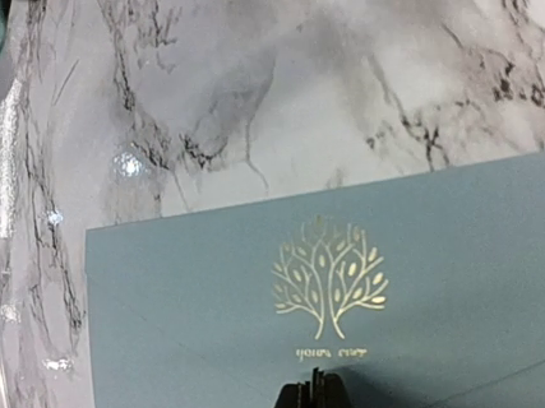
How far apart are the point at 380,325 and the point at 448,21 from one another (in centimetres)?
7.1

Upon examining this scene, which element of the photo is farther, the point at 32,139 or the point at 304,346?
the point at 32,139

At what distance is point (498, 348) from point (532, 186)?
0.033 meters

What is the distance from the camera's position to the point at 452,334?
0.083m

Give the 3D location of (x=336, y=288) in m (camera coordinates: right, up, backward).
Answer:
(0.015, -0.020, -0.101)

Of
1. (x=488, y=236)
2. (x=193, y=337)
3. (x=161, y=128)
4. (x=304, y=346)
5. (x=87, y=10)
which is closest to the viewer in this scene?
(x=488, y=236)

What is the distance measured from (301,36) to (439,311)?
80 millimetres

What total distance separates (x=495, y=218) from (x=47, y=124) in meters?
0.214

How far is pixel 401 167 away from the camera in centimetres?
9.5

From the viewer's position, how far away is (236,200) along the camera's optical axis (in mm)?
123

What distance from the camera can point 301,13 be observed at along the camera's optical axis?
4.57 inches

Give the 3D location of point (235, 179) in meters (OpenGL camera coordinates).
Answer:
(-0.010, 0.007, -0.124)

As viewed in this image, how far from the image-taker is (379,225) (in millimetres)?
96

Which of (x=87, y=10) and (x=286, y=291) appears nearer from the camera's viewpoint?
(x=286, y=291)

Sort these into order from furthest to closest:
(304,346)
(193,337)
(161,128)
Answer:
(161,128) → (193,337) → (304,346)

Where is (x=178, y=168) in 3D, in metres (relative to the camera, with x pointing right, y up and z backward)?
(-0.031, 0.011, -0.140)

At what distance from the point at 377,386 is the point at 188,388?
0.063 metres

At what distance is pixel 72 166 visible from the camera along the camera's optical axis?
0.187 metres

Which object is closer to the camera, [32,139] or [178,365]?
[178,365]

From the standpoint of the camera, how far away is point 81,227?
0.176 m

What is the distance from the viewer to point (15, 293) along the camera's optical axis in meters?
0.221

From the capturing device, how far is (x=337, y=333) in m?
0.099

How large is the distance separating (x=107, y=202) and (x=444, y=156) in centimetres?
12.7
